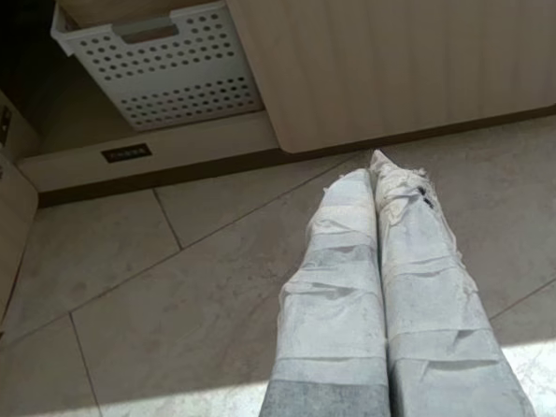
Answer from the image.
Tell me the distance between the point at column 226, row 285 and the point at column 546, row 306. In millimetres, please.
429 mm
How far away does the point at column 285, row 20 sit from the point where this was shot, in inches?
28.1 in
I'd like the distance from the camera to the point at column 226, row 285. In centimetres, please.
86.4 cm
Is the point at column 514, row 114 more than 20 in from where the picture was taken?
yes
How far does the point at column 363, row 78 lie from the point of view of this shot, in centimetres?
79.0 cm
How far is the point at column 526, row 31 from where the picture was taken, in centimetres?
72.7 cm
